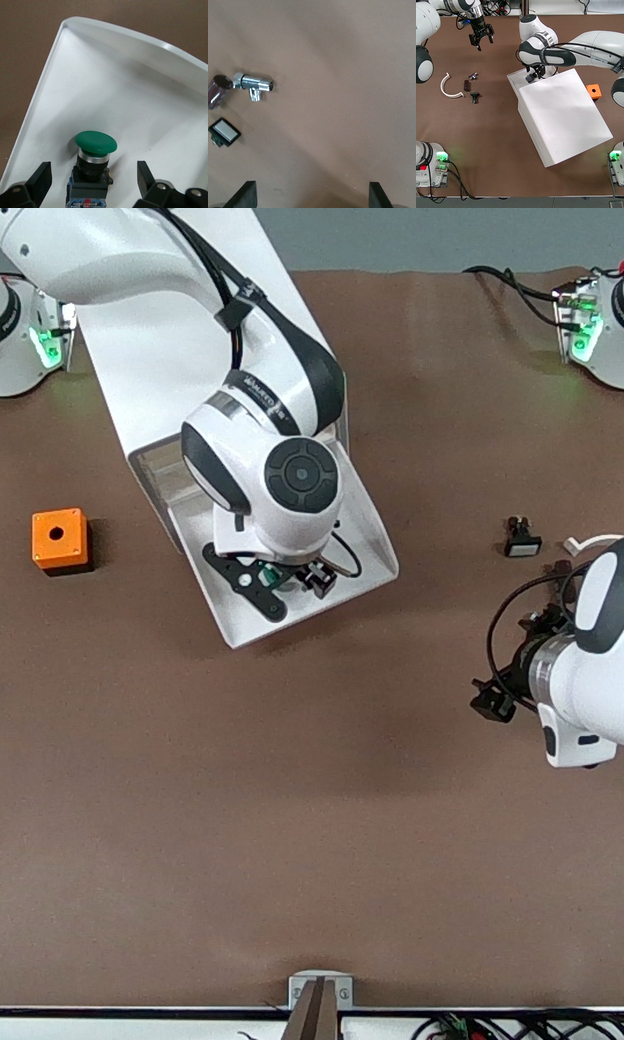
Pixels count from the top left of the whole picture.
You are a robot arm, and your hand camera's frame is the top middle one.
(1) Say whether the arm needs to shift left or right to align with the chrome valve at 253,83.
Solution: left
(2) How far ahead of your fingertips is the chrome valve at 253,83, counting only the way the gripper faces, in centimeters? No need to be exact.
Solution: 13
